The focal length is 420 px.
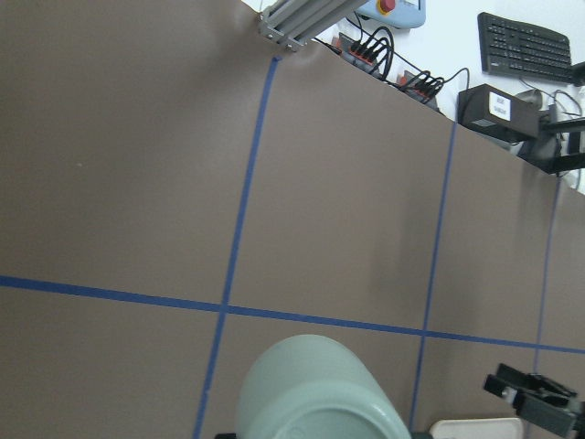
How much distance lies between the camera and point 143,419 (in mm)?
488

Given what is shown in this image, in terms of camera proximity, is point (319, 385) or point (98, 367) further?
point (98, 367)

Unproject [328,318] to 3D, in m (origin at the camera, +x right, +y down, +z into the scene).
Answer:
(0.054, 0.146, 0.634)

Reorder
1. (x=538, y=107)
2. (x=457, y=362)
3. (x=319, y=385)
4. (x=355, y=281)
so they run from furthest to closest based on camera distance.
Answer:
(x=538, y=107)
(x=457, y=362)
(x=355, y=281)
(x=319, y=385)

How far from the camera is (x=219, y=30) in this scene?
0.550 metres

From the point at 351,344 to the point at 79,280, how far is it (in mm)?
399

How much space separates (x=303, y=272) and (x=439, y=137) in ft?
1.251

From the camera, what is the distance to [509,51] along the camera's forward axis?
107.5 cm

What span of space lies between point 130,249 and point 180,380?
17.1 cm

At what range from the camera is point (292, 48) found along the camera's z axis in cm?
59.9

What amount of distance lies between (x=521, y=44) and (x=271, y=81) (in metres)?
0.857

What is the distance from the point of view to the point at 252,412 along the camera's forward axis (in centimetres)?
14.1

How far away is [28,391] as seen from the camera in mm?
428

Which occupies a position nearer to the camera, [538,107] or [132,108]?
[132,108]

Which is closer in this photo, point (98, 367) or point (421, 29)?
point (98, 367)

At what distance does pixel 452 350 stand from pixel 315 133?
1.585 feet

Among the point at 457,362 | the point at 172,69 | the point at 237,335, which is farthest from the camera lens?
the point at 457,362

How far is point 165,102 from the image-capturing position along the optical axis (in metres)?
0.511

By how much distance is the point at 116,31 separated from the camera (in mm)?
482

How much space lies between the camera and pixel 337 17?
0.518m

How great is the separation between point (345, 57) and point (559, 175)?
30.14 inches

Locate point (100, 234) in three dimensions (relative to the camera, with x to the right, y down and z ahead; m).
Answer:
(-0.212, 0.015, 0.468)

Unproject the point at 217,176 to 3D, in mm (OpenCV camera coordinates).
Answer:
(-96, -58, 543)
